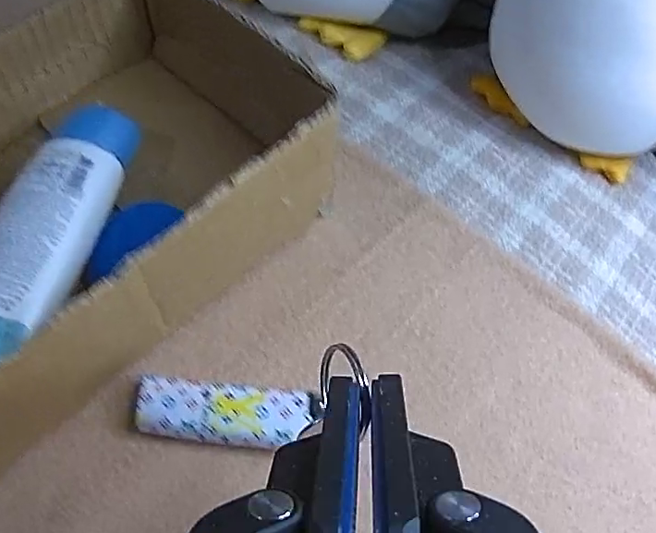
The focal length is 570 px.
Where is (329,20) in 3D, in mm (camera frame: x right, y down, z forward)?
(-1, -155, 339)

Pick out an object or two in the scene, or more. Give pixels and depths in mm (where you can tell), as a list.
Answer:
- patterned lighter (224, 410): 205 mm
- felt-like tan mat (546, 343): 235 mm
- thin wire key ring (341, 362)

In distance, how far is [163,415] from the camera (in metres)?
0.202

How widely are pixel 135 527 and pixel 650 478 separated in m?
0.208

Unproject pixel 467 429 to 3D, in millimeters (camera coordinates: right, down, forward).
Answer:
(54, 64, 215)

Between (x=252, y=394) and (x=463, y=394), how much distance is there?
0.083m

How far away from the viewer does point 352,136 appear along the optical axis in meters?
0.297

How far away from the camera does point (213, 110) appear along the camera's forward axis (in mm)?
292

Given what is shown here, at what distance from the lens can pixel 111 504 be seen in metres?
0.193

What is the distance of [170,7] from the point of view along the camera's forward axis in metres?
0.280

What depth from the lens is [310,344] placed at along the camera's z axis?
0.763ft

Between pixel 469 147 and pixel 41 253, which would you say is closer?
pixel 41 253

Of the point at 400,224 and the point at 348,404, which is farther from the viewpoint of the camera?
the point at 400,224

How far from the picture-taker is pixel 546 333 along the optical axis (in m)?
0.237

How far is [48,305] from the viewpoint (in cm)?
18.8

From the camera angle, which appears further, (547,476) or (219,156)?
(219,156)

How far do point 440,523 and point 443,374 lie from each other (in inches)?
6.10

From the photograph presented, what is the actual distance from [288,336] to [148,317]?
59mm
